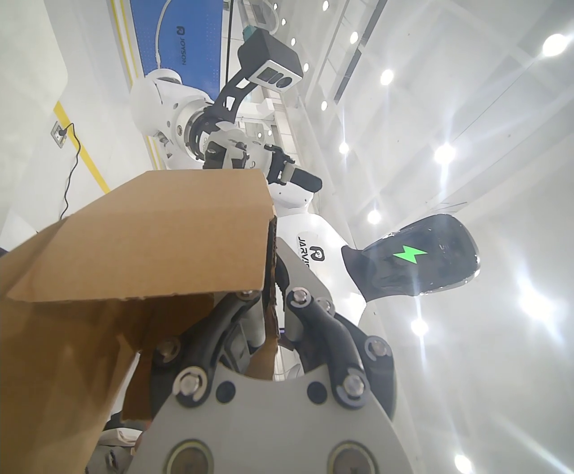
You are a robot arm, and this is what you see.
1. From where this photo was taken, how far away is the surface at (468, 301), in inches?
120.7 in.
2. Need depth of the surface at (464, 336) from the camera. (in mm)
3092 mm.
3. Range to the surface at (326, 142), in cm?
541.7 cm.
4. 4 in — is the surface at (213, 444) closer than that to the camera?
Yes.
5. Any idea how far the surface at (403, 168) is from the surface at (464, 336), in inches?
117.3 in.
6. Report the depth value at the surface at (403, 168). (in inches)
155.2 in.
